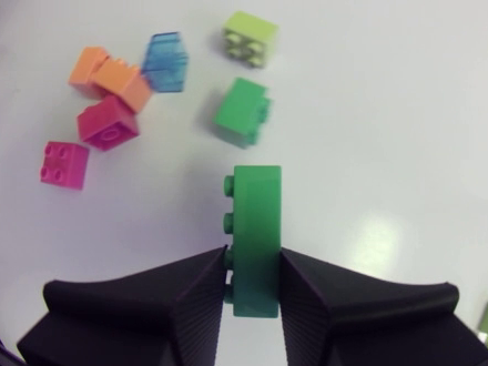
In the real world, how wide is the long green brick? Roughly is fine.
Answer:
2 centimetres
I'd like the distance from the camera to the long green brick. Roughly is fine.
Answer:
10 centimetres
